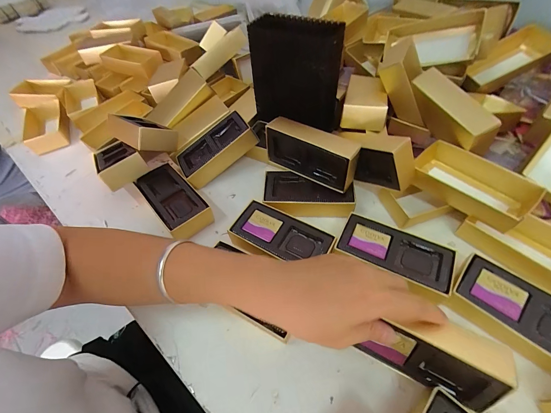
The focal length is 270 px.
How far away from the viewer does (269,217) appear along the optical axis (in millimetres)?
326

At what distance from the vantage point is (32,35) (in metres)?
0.914

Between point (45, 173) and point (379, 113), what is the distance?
20.74 inches

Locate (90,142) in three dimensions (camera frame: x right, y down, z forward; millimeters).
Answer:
(-302, -105, 441)

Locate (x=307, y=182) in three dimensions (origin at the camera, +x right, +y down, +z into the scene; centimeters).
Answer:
(4.2, -3.2, 35.9)

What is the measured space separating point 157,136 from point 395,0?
485 mm

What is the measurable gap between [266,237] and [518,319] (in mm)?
245

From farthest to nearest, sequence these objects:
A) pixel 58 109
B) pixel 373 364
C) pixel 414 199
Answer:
pixel 58 109 > pixel 414 199 > pixel 373 364

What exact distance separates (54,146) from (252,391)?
51.2cm

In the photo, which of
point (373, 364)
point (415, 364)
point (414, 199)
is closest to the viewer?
point (415, 364)

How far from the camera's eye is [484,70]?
428mm

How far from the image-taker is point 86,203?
0.403m

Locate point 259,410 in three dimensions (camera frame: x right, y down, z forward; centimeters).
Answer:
(-1.4, 17.9, 23.8)

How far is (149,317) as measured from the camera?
29.1 cm

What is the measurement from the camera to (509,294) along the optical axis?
25.0cm

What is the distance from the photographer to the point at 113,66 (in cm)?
56.2

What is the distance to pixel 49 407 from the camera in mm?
199

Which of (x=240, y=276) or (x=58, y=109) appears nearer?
(x=240, y=276)

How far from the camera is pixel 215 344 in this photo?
272 mm

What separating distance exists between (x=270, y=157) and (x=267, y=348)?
0.758 ft

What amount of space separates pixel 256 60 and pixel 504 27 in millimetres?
391

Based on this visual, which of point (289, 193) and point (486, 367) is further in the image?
point (289, 193)

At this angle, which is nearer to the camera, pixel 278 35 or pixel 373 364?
pixel 373 364
